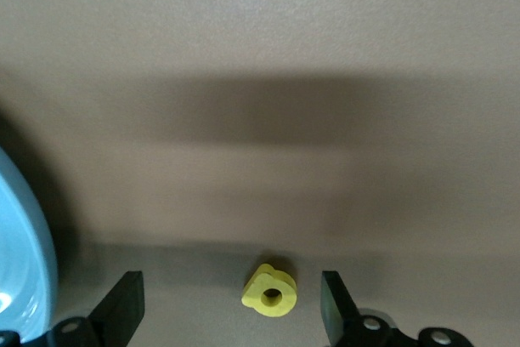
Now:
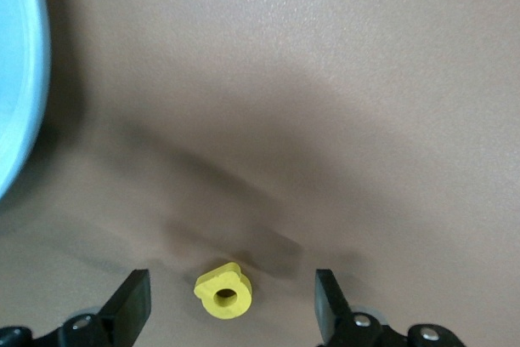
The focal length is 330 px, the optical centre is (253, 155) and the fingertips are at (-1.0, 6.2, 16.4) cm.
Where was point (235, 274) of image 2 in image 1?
[268, 275]
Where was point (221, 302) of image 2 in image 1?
[271, 302]
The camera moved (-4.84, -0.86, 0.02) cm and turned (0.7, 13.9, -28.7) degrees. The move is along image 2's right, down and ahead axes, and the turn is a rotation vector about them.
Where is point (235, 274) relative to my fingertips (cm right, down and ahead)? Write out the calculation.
Same point in image 1: (268, 275)
Lens distortion: small
Without the rotation = (268, 275) rotated by (-0.7, -13.9, 28.7) degrees = (126, 256)
Parallax in x = 126 - 235 = -109 px
Pixels from centre = 126 - 253 = -127 px
Depth = (focal length × move right - pixels from centre × move ahead) / parallax = (330 × (-4.84) - (-127) × 0.02) / (-109) = (-1597.2 - (-2.54)) / (-109) = -1594.66 / (-109) = 14.6 cm
Right of the camera = (x - centre x) × depth / focal length = (235 - 253) × 14.6 / 330 = -0.8 cm
Down from the camera = (y - centre y) × depth / focal length = (274 - 155) × 14.6 / 330 = 5.3 cm
From the fingertips = (right, down, depth) - fingertips = (-0.8, 5.3, 14.6) - (-1.0, 6.2, 16.4) = (0.2, -0.9, -1.8) cm
Is that point where the fingertips would close? maybe
